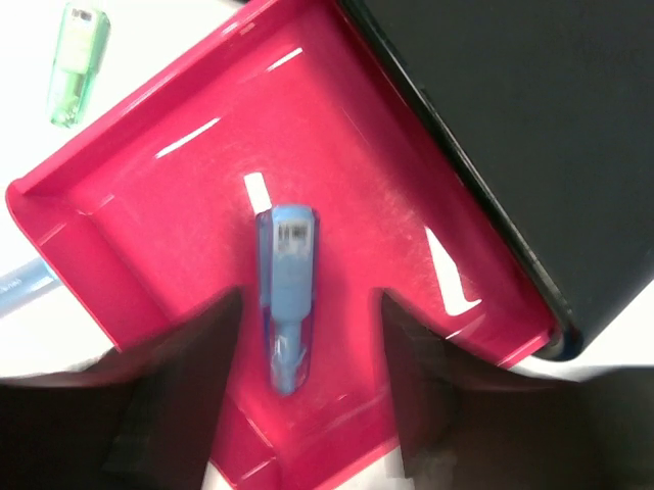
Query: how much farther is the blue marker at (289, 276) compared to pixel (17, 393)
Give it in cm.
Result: Around 11.7 cm
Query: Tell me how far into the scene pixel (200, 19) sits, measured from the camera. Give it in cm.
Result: Around 29.2 cm
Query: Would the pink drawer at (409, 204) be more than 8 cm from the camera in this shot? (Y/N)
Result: Y
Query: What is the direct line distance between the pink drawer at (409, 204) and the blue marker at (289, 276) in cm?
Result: Around 6.1 cm
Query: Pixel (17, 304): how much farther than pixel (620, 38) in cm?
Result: Around 11.2 cm
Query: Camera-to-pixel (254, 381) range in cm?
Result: Around 18.4 cm
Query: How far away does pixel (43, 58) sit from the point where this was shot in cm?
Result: Around 26.8 cm
